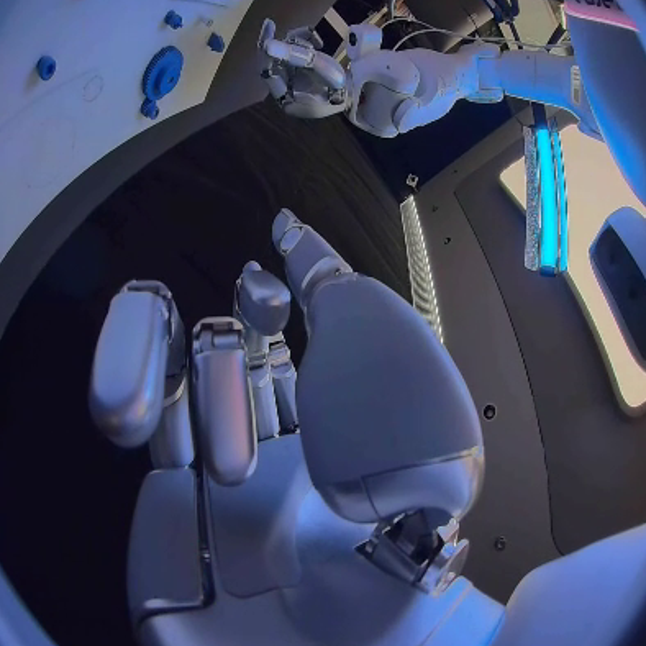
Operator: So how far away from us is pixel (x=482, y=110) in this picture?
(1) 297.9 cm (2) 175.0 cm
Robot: 2
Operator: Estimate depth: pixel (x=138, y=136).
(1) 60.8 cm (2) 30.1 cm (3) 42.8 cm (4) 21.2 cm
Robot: 4
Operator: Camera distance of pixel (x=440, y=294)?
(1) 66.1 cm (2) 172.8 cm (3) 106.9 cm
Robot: 2
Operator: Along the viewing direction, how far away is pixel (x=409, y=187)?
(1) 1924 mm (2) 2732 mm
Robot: 2
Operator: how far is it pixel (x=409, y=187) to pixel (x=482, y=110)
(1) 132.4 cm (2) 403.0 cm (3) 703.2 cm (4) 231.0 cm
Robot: 1
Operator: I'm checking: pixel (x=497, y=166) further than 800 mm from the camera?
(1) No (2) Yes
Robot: 2
